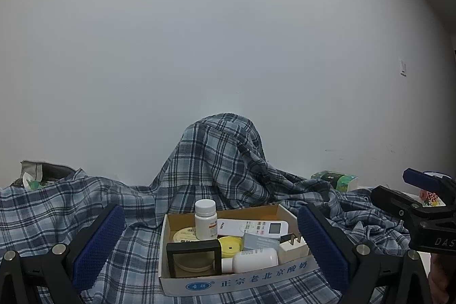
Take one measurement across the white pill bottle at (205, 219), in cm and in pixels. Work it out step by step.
Physical size: about 3.2 cm
Edges: (194, 219), (217, 219)
Apparent size = 217 - 194 = 23 px
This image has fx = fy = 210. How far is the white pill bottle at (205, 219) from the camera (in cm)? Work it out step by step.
Depth = focal length * physical size / apparent size = 210 * 3.2 / 23 = 29.2 cm
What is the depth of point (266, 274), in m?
0.23
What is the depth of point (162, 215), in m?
0.38
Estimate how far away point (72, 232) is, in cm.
28.2
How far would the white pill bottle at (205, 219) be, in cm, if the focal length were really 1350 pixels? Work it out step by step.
Depth = focal length * physical size / apparent size = 1350 * 3.2 / 23 = 187.8 cm
